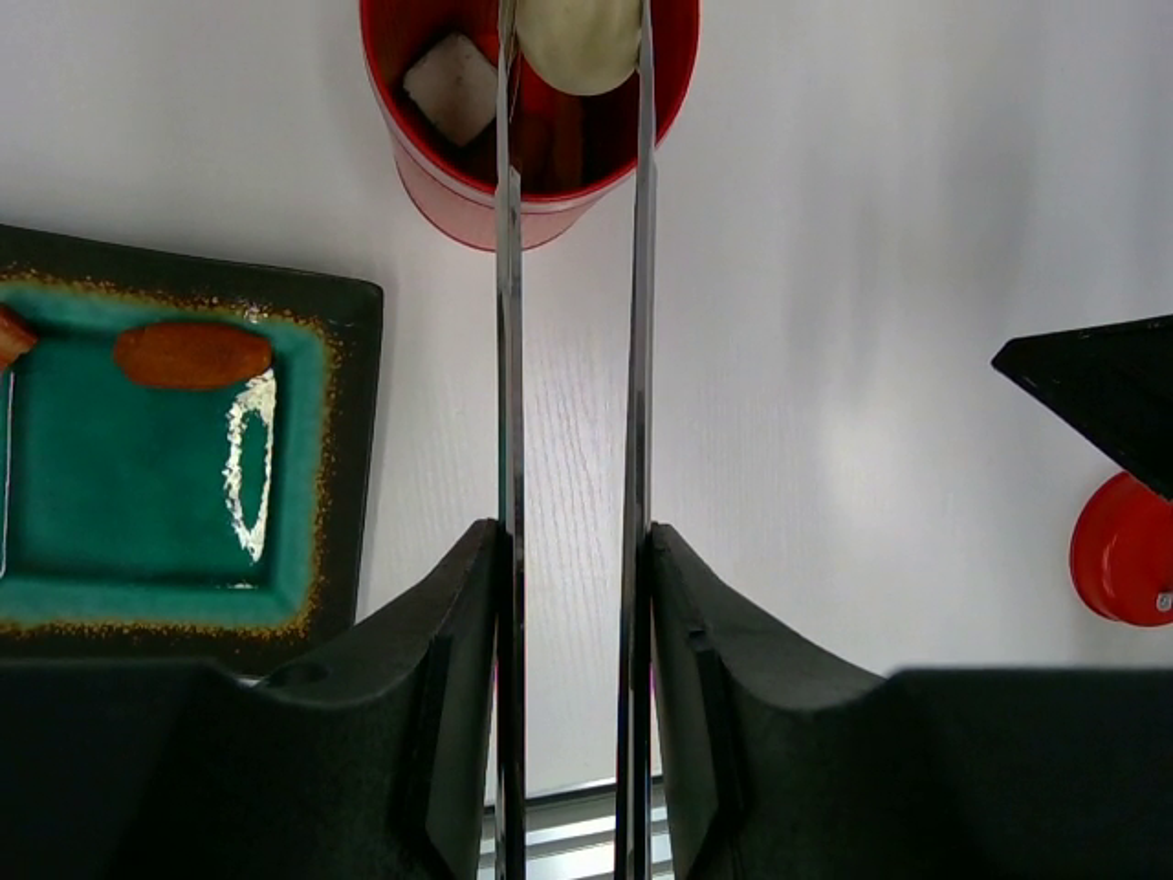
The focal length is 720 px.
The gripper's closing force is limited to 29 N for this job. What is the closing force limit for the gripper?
The closing force limit is 29 N.
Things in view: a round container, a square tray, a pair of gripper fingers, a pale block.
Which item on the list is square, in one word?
Tray
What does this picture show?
A gripper with two long metal fingers reaches over a white surface to a red container holding a few items, with a dark-rimmed green tray at the left.
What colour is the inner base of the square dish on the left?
Green
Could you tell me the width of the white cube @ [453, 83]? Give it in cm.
3.8
